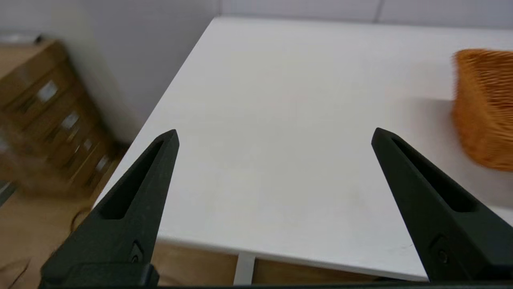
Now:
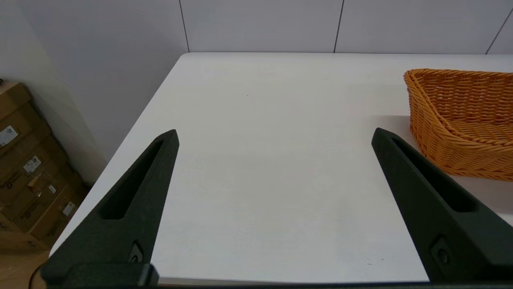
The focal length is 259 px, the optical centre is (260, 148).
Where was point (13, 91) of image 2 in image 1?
[51, 49]
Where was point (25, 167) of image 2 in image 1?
[63, 123]
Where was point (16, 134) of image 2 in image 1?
[56, 90]
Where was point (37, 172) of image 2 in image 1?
[74, 128]
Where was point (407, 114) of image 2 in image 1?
[450, 98]
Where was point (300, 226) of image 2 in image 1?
[323, 208]
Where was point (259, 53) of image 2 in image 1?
[293, 21]
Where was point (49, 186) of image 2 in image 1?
[85, 142]
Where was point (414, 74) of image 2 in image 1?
[465, 56]
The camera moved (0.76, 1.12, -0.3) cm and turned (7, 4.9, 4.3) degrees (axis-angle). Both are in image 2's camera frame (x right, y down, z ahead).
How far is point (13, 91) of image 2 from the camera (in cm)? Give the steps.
Match in image 1: (51, 49)
Lens distortion: small
With the camera's turn undone = (51, 49) rotated by (-7, -4.9, -4.3) degrees = (14, 95)
Shift in y = 95 - 91 = 4 px, too small to triangulate
Depth ≈ 83.8 cm
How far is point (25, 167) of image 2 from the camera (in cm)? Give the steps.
Match in image 1: (63, 123)
Lens distortion: small
With the camera's turn undone = (63, 123) rotated by (-7, -4.9, -4.3) degrees = (25, 171)
Shift in y = 171 - 167 = 4 px, too small to triangulate
Depth ≈ 90.5 cm
